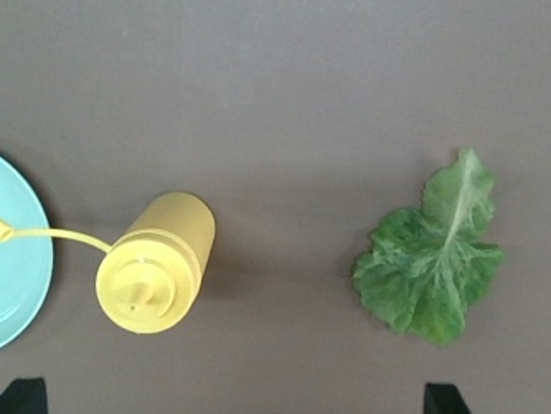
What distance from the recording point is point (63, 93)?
1.767 feet

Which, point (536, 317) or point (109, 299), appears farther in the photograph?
point (536, 317)

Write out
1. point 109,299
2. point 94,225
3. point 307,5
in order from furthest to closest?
point 94,225, point 307,5, point 109,299

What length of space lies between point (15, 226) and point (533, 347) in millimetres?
469

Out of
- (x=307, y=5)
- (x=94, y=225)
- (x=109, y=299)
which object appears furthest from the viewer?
(x=94, y=225)

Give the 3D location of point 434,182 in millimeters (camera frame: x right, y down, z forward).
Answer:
(136, -22, 544)

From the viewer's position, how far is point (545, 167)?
54.4 centimetres

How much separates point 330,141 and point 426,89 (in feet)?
0.300

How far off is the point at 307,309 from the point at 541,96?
0.273m

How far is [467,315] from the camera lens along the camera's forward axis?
57.2 centimetres

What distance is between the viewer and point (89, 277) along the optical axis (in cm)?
57.0

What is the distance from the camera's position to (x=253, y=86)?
1.753 ft

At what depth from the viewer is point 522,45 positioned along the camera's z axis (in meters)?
0.524

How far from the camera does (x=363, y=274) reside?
555 mm

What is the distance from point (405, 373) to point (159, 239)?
28.9 centimetres

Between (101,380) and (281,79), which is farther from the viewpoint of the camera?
(101,380)

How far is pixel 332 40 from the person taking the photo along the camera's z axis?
0.526 metres

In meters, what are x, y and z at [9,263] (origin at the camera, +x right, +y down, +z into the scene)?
(-0.231, 0.048, 0.561)

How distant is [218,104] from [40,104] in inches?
5.99

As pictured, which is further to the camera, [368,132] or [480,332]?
[480,332]

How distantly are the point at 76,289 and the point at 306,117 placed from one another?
0.253m

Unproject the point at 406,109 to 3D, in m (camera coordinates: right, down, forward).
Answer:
(0.111, -0.083, 0.536)

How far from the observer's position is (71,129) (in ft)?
1.787
